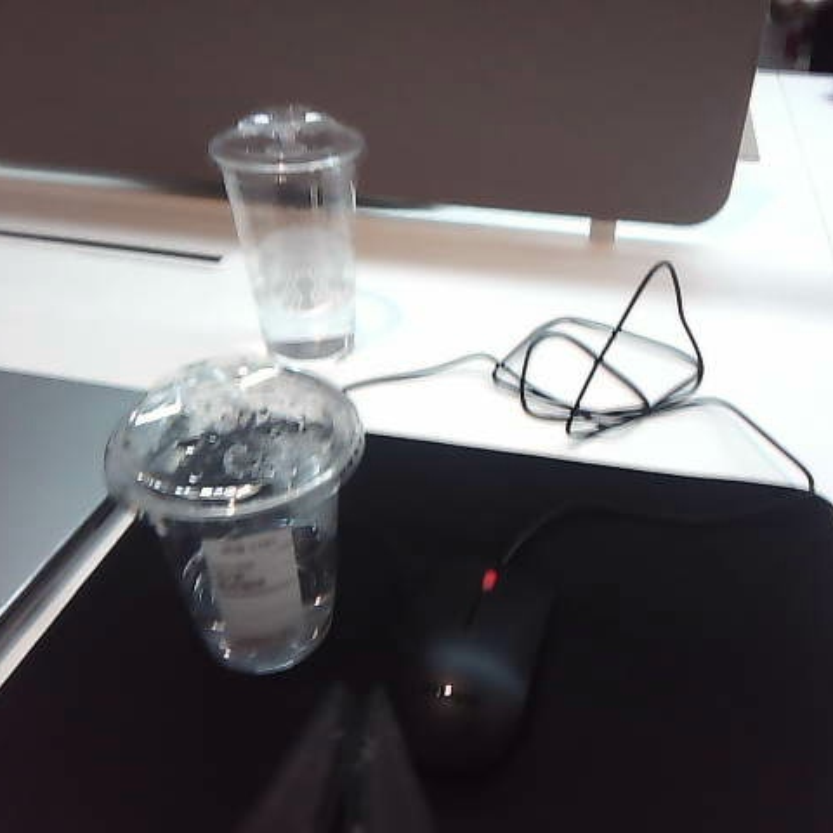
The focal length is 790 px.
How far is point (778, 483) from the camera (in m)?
0.444
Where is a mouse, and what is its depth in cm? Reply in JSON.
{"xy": [462, 693], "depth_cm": 30.2}
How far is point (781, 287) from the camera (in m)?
0.646
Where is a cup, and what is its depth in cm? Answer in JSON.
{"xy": [288, 157], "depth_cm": 46.8}
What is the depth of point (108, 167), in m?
0.815
